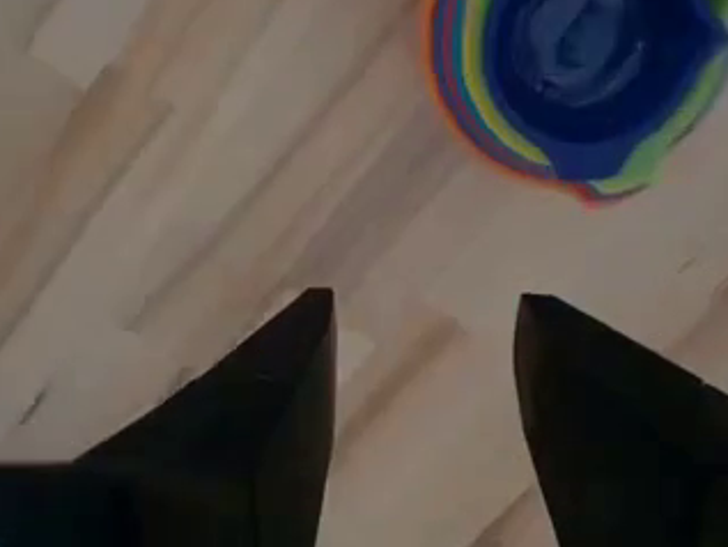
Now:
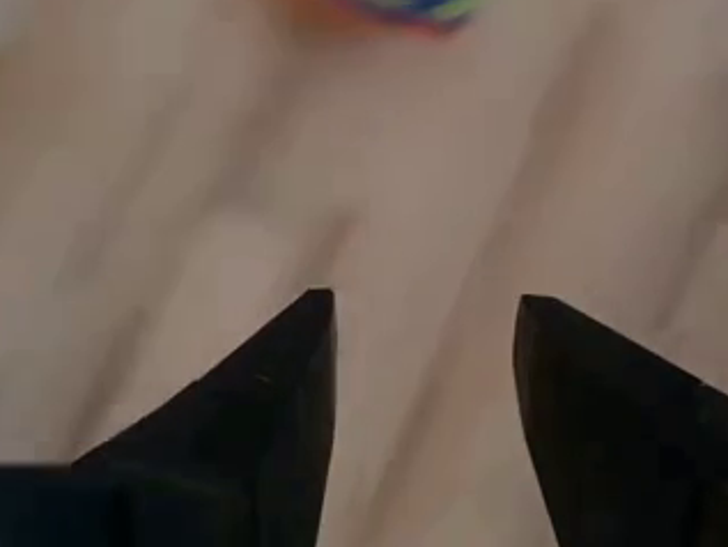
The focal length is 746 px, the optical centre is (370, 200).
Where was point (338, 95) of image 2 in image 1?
[467, 202]
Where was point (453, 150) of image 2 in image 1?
[596, 293]
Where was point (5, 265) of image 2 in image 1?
[64, 296]
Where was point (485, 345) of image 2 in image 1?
hidden
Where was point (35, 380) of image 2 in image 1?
[74, 410]
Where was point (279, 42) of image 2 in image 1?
[408, 129]
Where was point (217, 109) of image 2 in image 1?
[317, 188]
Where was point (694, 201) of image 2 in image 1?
out of view
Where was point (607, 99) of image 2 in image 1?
out of view
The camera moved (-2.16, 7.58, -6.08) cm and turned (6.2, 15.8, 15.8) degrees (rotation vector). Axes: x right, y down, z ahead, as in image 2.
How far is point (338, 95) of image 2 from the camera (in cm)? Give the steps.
Same point in image 1: (467, 202)
Lens distortion: small
Without the rotation = (467, 202) rotated by (-6.2, -15.8, -15.8) degrees = (270, 284)
Disparity in y = 284 - 95 = 189 px
Pixels from centre = 284 - 200 = 84 px
Depth = (focal length * move down - pixels from centre * move ahead) / disparity = (746 * 7.58 - 84 * (-6.08)) / 189 = (5654.68 - (-510.72)) / 189 = 6165.4 / 189 = 32.6 cm
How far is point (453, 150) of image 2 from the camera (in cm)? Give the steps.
Same point in image 1: (596, 293)
Lens distortion: small
Without the rotation = (596, 293) rotated by (-6.2, -15.8, -15.8) degrees = (415, 334)
Disparity in y = 334 - 150 = 184 px
Pixels from centre = 334 - 200 = 134 px
Depth = (focal length * move down - pixels from centre * move ahead) / disparity = (746 * 7.58 - 134 * (-6.08)) / 184 = (5654.68 - (-814.72)) / 184 = 6469.4 / 184 = 35.2 cm
